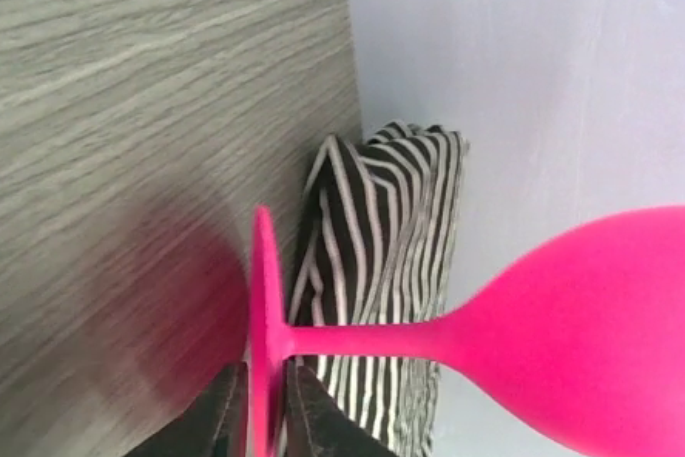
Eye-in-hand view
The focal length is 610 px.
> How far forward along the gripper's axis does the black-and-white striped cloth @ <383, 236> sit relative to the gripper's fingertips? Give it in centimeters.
8.0 cm
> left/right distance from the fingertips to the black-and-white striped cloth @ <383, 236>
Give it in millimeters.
right by 42 mm
